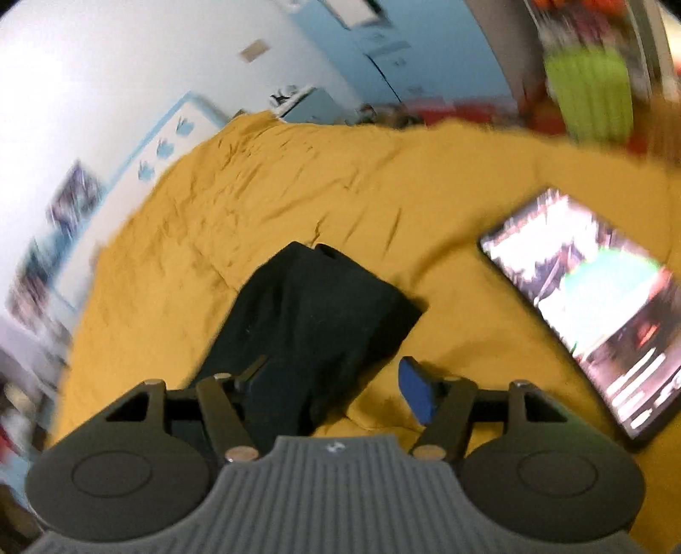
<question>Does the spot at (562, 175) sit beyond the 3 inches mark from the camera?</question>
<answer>yes</answer>
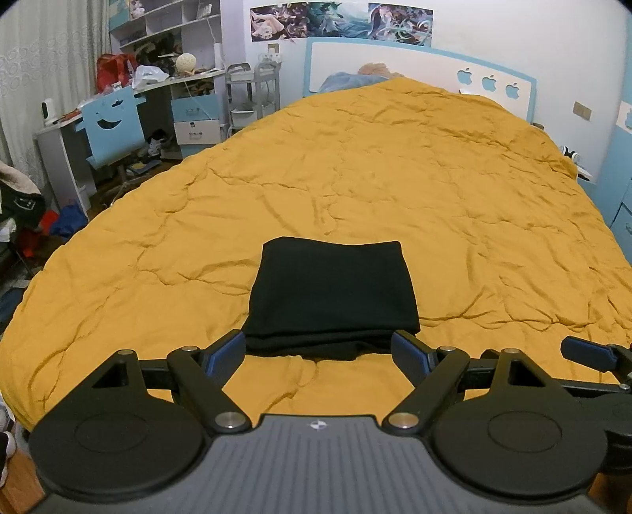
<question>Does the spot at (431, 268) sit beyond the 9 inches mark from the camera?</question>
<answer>yes</answer>
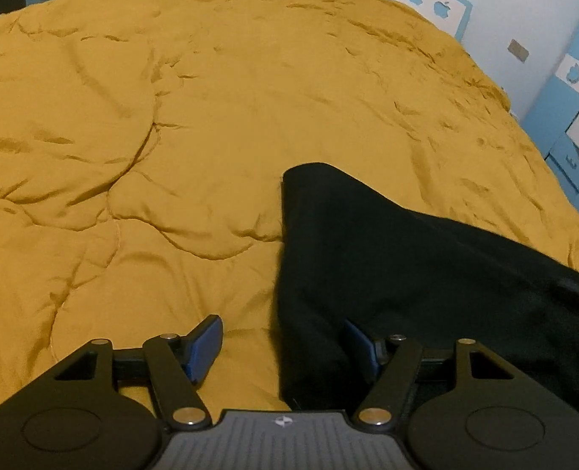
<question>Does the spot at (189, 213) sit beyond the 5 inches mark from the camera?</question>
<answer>yes</answer>
